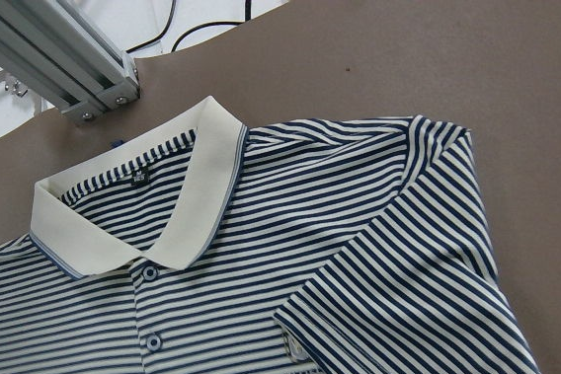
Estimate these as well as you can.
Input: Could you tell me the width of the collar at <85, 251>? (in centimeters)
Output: 16.3 centimeters
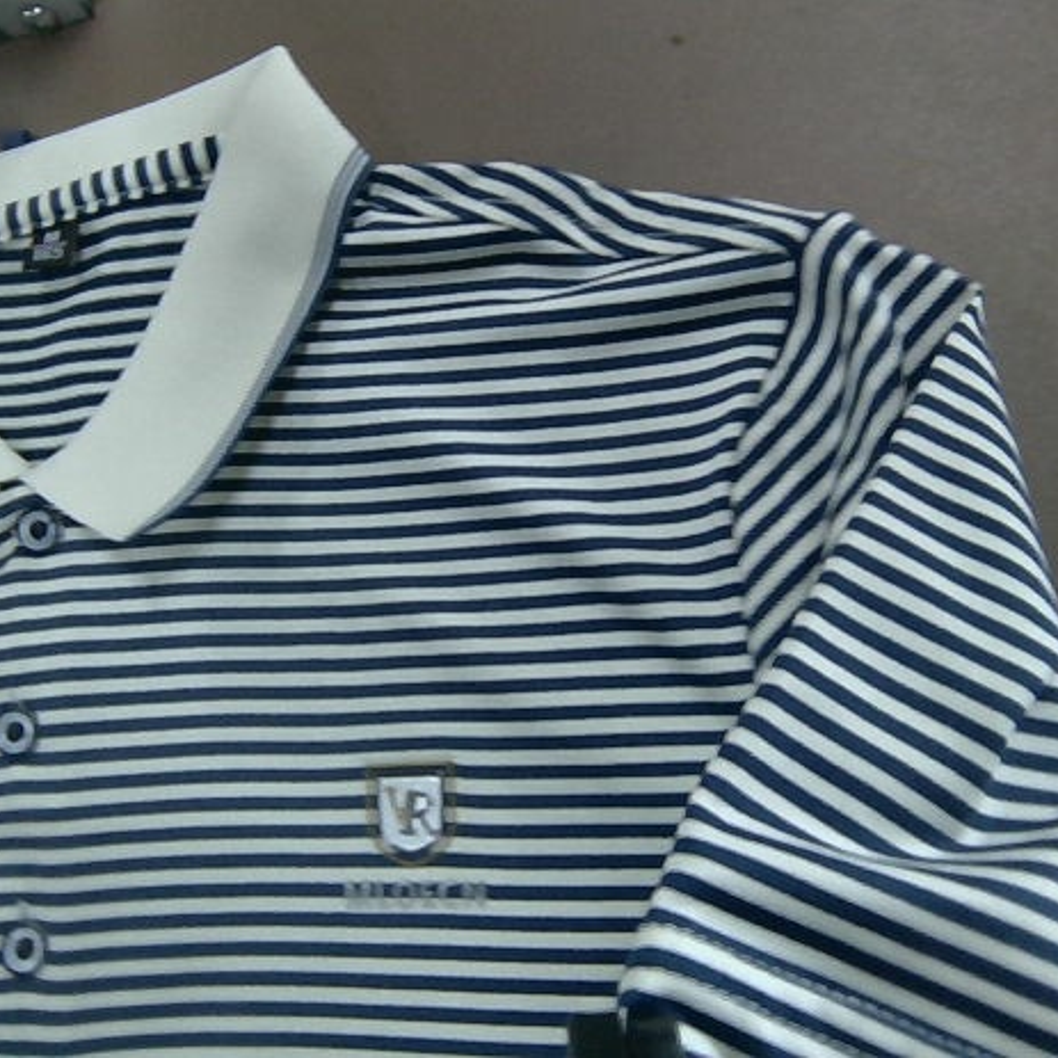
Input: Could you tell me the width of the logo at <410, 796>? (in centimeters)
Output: 1.9 centimeters
